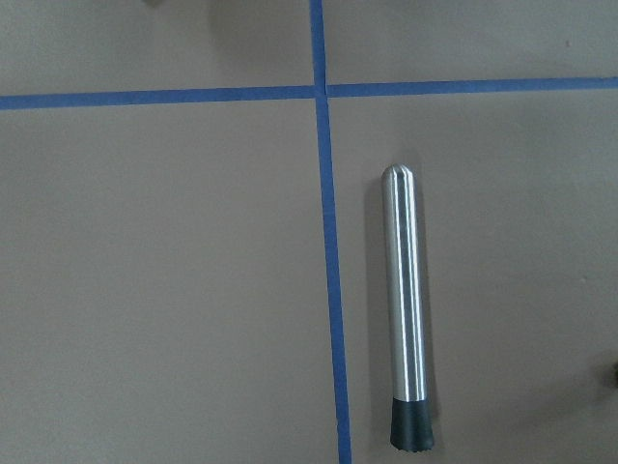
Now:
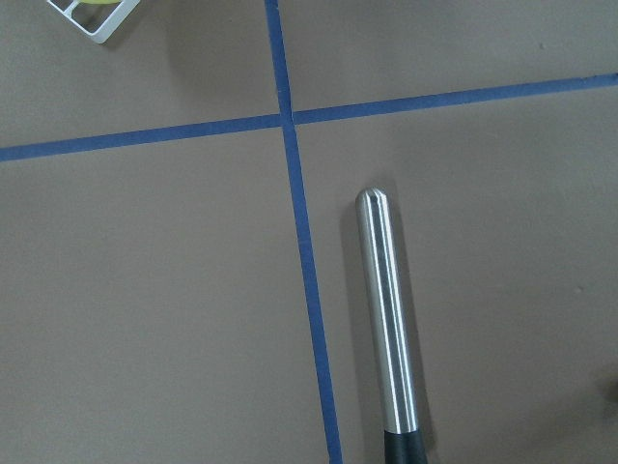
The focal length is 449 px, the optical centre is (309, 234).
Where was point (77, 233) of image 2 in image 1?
[106, 186]
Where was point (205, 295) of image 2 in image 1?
[228, 257]
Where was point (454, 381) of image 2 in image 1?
[461, 357]
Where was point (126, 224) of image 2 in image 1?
[156, 181]
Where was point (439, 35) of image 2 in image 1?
[473, 23]
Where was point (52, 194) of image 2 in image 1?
[83, 145]
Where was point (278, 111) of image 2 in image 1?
[312, 83]
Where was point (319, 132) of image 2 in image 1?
[350, 107]
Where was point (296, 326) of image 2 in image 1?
[315, 293]
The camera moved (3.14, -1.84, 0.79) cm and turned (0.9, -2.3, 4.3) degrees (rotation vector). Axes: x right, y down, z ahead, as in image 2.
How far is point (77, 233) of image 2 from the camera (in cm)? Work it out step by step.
Match in image 1: (106, 186)
Lens distortion: small
With the camera's turn undone = (106, 186) rotated by (-0.9, 2.3, -4.3) degrees = (125, 208)
Disparity in x = 125 - 77 = 48 px
Pixels from centre = 125 - 309 = -184 px
Depth = (focal length × move right - pixels from centre × move ahead) / disparity = (449 × 3.14 - (-184) × 0.79) / 48 = (1409.86 - (-145.36)) / 48 = 1555.22 / 48 = 32.4 cm
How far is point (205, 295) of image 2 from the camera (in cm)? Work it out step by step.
Match in image 1: (228, 257)
Lens distortion: small
With the camera's turn undone = (228, 257) rotated by (-0.9, 2.3, -4.3) degrees = (249, 269)
Disparity in x = 249 - 205 = 44 px
Pixels from centre = 249 - 309 = -60 px
Depth = (focal length × move right - pixels from centre × move ahead) / disparity = (449 × 3.14 - (-60) × 0.79) / 44 = (1409.86 - (-47.4)) / 44 = 1457.26 / 44 = 33.1 cm
